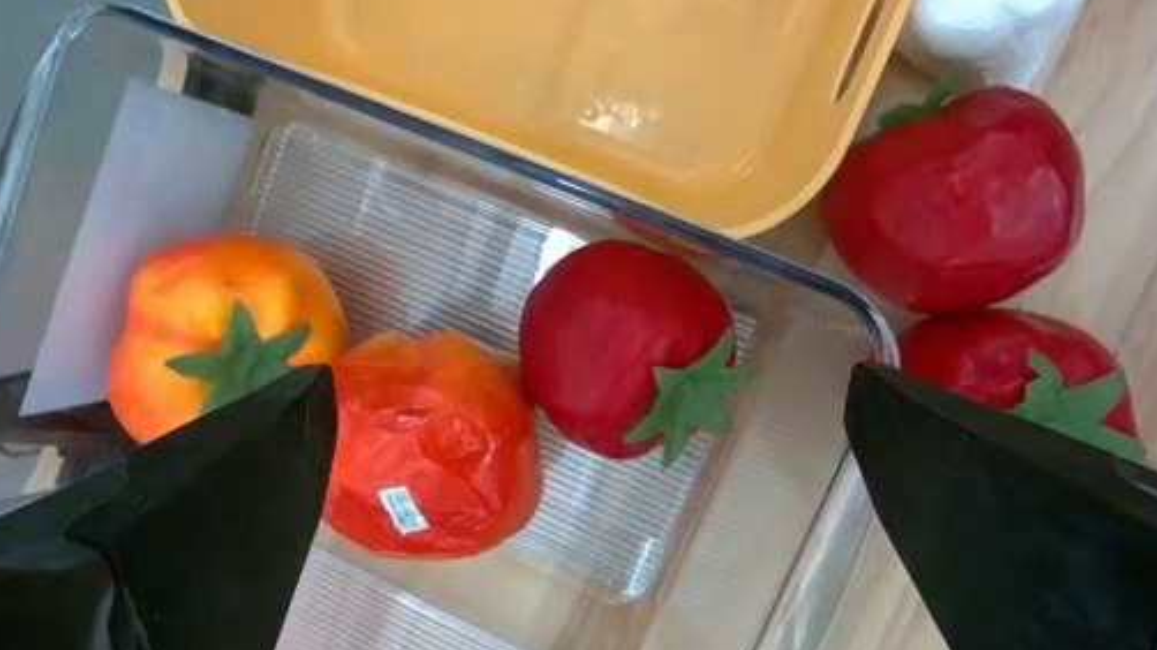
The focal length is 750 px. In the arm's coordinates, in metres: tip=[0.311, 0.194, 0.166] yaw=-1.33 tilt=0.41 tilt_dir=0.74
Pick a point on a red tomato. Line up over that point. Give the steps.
Red tomato: pixel (628, 349)
Spot straight below the gripper: (635, 344)
Gap right in the picture ≈ -0.001 m
Gap up in the picture ≈ -0.002 m
Picture right, in the arm's axes = (cos(yaw), sin(yaw)) = (cos(-1.33), sin(-1.33)) = (0.238, -0.971)
Picture up, in the arm's axes = (-sin(yaw), cos(yaw)) = (0.971, 0.238)
Move = gap right × picture right + gap up × picture up = -0.001 × (0.238, -0.971) + (-0.002) × (0.971, 0.238) = (-0.002, 0.000) m
Goal = tip + move = (0.311, 0.194) + (-0.002, 0.000) = (0.309, 0.194) m
Length of the move = √((-0.002)² + 0.000²) = 0.002 m
Lined up to begin with (within 0.02 m)? 0.002 < 0.02, so yes
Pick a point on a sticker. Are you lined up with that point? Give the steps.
Sticker: pixel (404, 510)
Spot straight below the gripper: (635, 344)
Gap right in the picture ≈ -0.070 m
Gap up in the picture ≈ -0.052 m
Picture right, in the arm's axes = (cos(yaw), sin(yaw)) = (cos(-1.33), sin(-1.33)) = (0.238, -0.971)
Picture up, in the arm's axes = (-sin(yaw), cos(yaw)) = (0.971, 0.238)
Move = gap right × picture right + gap up × picture up = -0.070 × (0.238, -0.971) + (-0.052) × (0.971, 0.238) = (-0.067, 0.056) m
Goal = tip + move = (0.311, 0.194) + (-0.067, 0.056) = (0.244, 0.250) m
Length of the move = √((-0.067)² + 0.056²) = 0.087 m
Lined up (within 0.02 m)? 0.087 ≥ 0.02, so no
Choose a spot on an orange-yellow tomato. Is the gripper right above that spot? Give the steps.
Orange-yellow tomato: pixel (203, 321)
Spot straight below the gripper: (635, 344)
Gap right in the picture ≈ -0.130 m
Gap up in the picture ≈ 0.006 m
Picture right, in the arm's axes = (cos(yaw), sin(yaw)) = (cos(-1.33), sin(-1.33)) = (0.238, -0.971)
Picture up, in the arm's axes = (-sin(yaw), cos(yaw)) = (0.971, 0.238)
Move = gap right × picture right + gap up × picture up = -0.130 × (0.238, -0.971) + 0.006 × (0.971, 0.238) = (-0.025, 0.128) m
Goal = tip + move = (0.311, 0.194) + (-0.025, 0.128) = (0.286, 0.322) m
Length of the move = √((-0.025)² + 0.128²) = 0.130 m
Lined up (within 0.02 m)? 0.130 ≥ 0.02, so no
